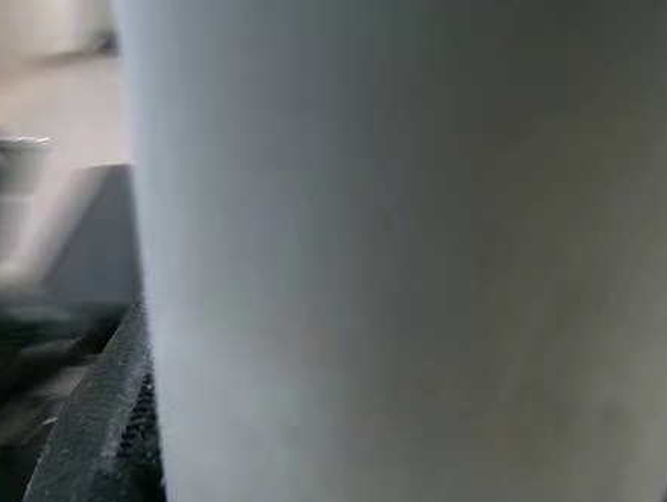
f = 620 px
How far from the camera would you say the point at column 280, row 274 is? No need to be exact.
51 millimeters
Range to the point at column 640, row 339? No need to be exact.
55 millimeters
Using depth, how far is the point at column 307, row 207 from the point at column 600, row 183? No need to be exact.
22 millimeters
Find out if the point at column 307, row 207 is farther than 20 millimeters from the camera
Yep
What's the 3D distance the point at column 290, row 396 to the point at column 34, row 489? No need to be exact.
28 millimeters
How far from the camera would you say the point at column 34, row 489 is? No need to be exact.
60 millimeters
